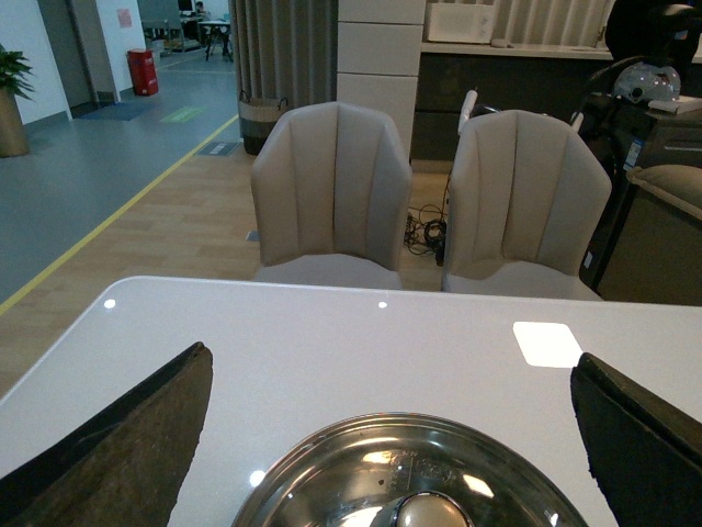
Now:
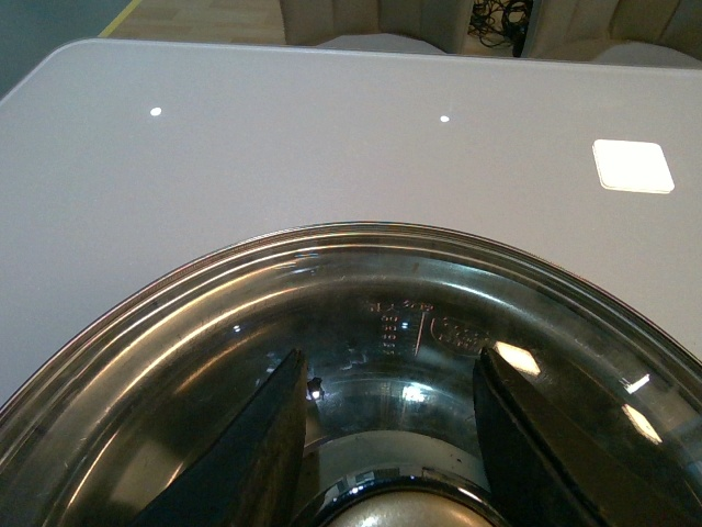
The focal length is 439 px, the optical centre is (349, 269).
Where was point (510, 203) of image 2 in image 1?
[448, 390]
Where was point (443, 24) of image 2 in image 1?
[383, 250]
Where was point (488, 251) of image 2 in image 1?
[440, 421]
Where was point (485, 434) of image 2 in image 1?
on the gripper
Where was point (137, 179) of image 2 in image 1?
hidden
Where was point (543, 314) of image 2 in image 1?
[468, 449]
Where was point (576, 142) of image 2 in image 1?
[484, 347]
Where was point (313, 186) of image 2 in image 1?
[318, 384]
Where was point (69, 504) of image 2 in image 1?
out of view
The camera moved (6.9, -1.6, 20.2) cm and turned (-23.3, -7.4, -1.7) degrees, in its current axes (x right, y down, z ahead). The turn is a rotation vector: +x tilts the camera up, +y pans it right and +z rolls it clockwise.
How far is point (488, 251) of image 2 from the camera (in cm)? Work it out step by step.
In image 1: (440, 421)
Lens distortion: small
Without the rotation = (440, 421) rotated by (23.3, 7.4, 1.7) degrees = (493, 242)
Disparity in y = 242 - 251 = -9 px, too small to triangulate
Depth by eye ≈ 16.8 cm
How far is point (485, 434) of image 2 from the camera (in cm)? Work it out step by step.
In image 1: it moves with the camera, so can't triangulate
Depth by eye ≈ 8.7 cm
